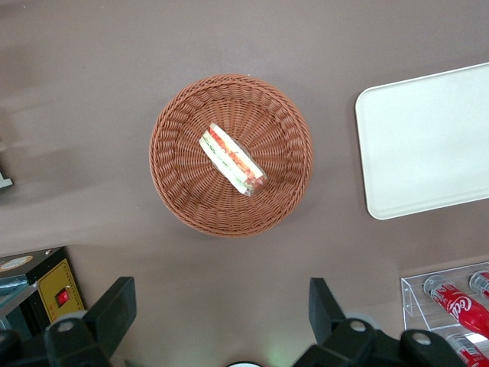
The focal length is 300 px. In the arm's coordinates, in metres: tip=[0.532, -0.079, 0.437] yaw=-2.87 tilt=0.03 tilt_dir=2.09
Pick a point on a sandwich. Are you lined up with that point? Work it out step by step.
Sandwich: pixel (233, 160)
Spot straight below the gripper: (236, 181)
Error right in the picture ≈ -0.004 m
Error up in the picture ≈ 0.032 m
Picture right, in the arm's axes = (cos(yaw), sin(yaw)) = (cos(-2.87), sin(-2.87)) = (-0.963, -0.268)
Picture up, in the arm's axes = (-sin(yaw), cos(yaw)) = (0.268, -0.963)
Move = error right · picture right + error up · picture up = -0.004 · (-0.963, -0.268) + 0.032 · (0.268, -0.963) = (0.012, -0.030) m
Goal = tip + move = (0.532, -0.079) + (0.012, -0.030) = (0.544, -0.109) m
Length of the move = √(0.012² + (-0.030)²) = 0.032 m
Lined up (within 0.02 m)? 0.032 ≥ 0.02, so no
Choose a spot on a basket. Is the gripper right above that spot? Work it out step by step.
Basket: pixel (180, 187)
Spot straight below the gripper: (236, 181)
Error right in the picture ≈ -0.112 m
Error up in the picture ≈ -0.028 m
Picture right, in the arm's axes = (cos(yaw), sin(yaw)) = (cos(-2.87), sin(-2.87)) = (-0.963, -0.268)
Picture up, in the arm's axes = (-sin(yaw), cos(yaw)) = (0.268, -0.963)
Move = error right · picture right + error up · picture up = -0.112 · (-0.963, -0.268) + (-0.028) · (0.268, -0.963) = (0.100, 0.057) m
Goal = tip + move = (0.532, -0.079) + (0.100, 0.057) = (0.632, -0.022) m
Length of the move = √(0.100² + 0.057²) = 0.115 m
Lined up (within 0.02 m)? 0.115 ≥ 0.02, so no
